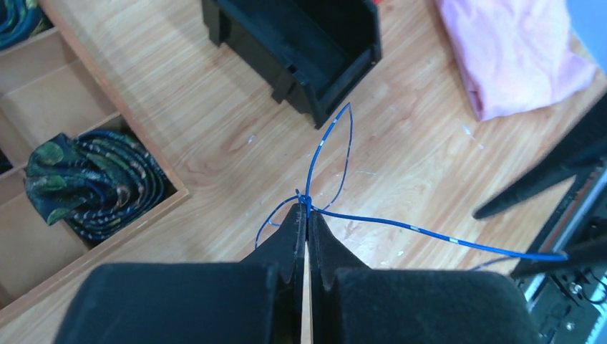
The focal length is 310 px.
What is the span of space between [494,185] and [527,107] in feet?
0.399

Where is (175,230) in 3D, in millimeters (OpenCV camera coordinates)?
(-132, 54, 304)

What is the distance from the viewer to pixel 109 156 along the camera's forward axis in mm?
242

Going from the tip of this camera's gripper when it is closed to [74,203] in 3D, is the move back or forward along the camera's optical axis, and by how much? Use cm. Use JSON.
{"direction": "forward", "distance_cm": 8.2}

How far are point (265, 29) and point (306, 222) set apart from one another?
0.994ft

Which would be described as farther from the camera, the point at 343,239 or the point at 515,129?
the point at 515,129

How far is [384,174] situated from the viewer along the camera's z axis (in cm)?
37.5

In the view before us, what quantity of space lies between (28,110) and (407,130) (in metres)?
0.398

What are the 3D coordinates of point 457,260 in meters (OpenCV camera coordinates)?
(0.187, 0.108, 0.388)

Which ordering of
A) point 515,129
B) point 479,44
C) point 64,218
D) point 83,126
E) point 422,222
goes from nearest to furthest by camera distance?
point 64,218
point 83,126
point 422,222
point 479,44
point 515,129

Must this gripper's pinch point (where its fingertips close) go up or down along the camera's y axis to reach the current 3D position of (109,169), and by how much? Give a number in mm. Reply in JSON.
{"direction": "up", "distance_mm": 23}

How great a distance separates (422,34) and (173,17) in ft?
1.027

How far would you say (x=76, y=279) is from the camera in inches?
10.87

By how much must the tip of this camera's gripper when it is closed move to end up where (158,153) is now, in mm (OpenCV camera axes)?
(-128, -37, 114)

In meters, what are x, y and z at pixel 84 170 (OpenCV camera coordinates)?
(-0.170, -0.003, 0.231)

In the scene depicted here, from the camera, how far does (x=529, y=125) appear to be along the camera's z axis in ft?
1.475

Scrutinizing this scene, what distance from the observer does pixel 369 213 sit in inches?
14.29

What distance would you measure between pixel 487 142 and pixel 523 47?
0.479ft

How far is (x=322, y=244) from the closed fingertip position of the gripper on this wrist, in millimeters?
54

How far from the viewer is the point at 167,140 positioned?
12.28 inches

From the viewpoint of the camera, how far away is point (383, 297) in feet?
0.106

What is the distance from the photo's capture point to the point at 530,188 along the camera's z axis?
13.9cm

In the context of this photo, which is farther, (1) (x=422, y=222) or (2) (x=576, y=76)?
(2) (x=576, y=76)

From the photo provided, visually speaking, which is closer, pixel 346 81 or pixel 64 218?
pixel 64 218

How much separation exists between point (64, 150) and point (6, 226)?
108 millimetres

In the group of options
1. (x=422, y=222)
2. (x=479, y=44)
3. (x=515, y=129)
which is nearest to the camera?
(x=422, y=222)

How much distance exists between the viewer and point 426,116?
0.402 meters
